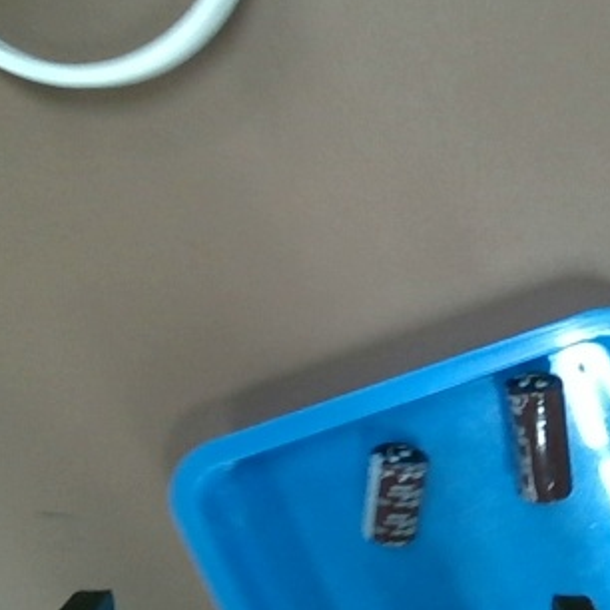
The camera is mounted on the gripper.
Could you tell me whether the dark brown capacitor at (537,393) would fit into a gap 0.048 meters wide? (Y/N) Y
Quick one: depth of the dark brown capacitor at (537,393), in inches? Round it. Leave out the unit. 15
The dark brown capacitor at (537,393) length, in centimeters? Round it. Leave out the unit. 7
